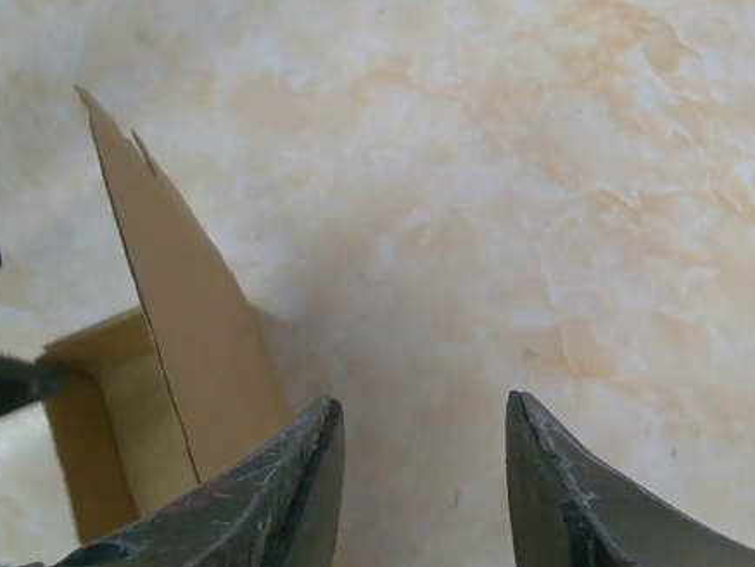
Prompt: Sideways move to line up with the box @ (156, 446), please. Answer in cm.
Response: 14.5 to the left

